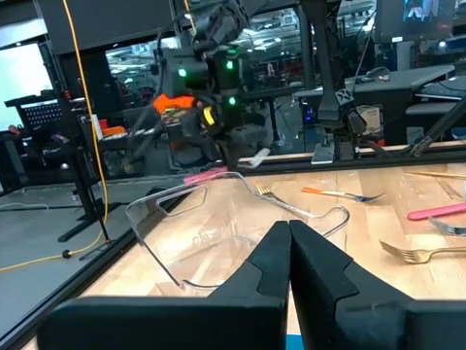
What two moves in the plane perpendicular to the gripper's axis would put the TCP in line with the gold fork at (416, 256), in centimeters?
The in-plane displacement from the gripper axis to the gold fork at (416, 256) amounts to 18.6 cm to the right and 16.7 cm down.

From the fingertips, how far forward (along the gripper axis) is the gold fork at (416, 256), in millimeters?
The gold fork at (416, 256) lies ahead of the gripper tips, along the gripper axis, by 235 mm.

